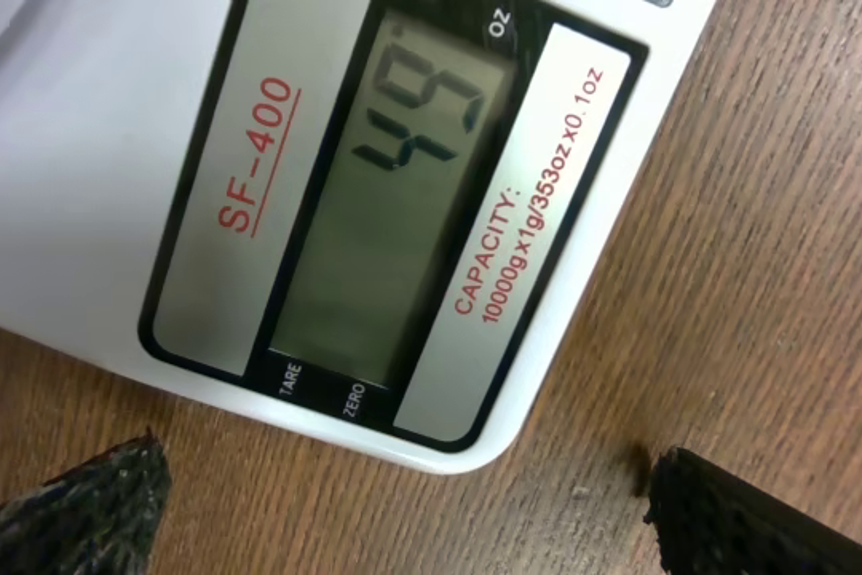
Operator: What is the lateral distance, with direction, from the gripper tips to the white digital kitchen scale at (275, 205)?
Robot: 2.0 centimetres left
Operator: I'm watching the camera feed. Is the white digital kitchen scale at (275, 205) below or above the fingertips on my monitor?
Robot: above
